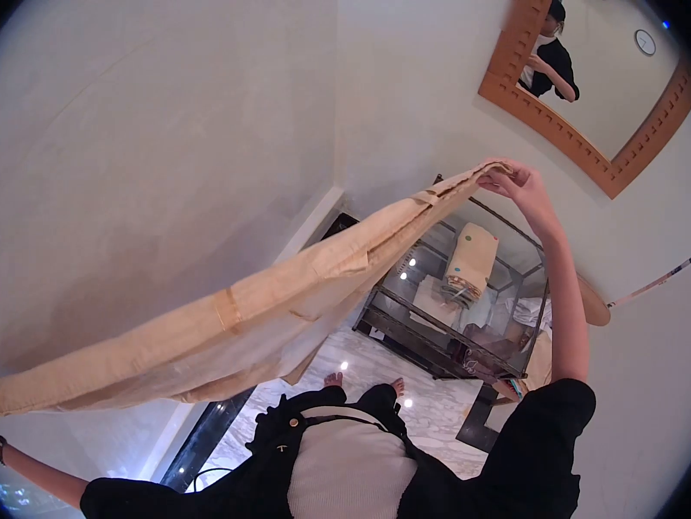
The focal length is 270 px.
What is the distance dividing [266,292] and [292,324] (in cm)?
25.1

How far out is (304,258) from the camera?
339 millimetres

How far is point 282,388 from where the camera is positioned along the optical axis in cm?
131.9

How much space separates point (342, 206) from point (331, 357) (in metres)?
0.881

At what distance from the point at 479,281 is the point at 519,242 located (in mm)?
418

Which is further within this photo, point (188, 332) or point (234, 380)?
point (234, 380)

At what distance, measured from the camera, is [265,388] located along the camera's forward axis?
4.300 ft

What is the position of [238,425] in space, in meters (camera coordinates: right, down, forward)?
(-0.609, 0.965, 1.232)

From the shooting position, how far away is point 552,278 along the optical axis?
295 mm

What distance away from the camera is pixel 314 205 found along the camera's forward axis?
1433 millimetres

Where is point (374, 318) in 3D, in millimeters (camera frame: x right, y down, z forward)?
(125, 253, 1129)

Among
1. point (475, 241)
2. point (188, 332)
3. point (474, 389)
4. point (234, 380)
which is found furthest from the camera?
point (474, 389)

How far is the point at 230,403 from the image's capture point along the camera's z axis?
127.8cm

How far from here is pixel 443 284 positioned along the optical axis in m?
0.938

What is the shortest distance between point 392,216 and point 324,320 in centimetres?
46.9

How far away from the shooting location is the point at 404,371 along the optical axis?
1.400 metres

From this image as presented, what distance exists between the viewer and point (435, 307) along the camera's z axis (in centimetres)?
107.2

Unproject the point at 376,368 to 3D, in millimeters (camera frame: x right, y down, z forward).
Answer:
(182, 619, 1423)

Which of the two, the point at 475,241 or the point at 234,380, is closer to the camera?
the point at 234,380

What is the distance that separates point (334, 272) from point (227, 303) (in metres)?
0.141

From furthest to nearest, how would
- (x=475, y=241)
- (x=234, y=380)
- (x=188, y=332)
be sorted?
1. (x=475, y=241)
2. (x=234, y=380)
3. (x=188, y=332)

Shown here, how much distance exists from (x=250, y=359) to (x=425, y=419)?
1202 millimetres
